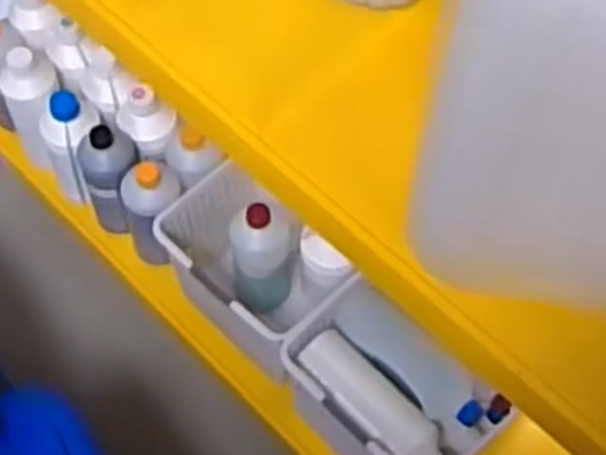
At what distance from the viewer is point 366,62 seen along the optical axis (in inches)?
34.80

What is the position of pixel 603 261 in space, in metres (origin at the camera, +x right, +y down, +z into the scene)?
(0.197, 0.022, 0.654)

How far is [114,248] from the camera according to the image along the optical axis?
1.558 m

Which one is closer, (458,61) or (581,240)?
(458,61)

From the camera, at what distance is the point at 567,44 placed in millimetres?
510

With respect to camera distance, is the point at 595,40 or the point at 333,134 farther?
the point at 333,134

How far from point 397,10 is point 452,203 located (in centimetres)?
30.7

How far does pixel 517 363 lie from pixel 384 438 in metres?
0.546

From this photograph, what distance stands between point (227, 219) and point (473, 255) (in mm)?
752

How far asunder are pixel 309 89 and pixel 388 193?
132 millimetres

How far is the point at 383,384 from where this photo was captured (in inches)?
51.63

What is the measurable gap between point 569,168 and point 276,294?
96.4cm

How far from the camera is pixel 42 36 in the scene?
157.7 cm

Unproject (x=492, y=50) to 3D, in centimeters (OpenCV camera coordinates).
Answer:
(10.1, -9.5, 53.8)

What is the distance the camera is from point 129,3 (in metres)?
0.933

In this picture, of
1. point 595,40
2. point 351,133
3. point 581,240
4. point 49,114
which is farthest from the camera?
point 49,114

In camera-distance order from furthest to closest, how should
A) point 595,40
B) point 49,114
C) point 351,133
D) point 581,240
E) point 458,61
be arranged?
point 49,114 > point 351,133 > point 581,240 > point 458,61 > point 595,40

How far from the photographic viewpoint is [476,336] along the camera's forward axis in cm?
77.5

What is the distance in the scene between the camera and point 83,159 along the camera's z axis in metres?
1.457

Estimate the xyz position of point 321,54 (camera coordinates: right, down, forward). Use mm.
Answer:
(16, -156, 897)

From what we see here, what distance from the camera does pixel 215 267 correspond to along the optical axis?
152.7cm

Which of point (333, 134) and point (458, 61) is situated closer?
point (458, 61)
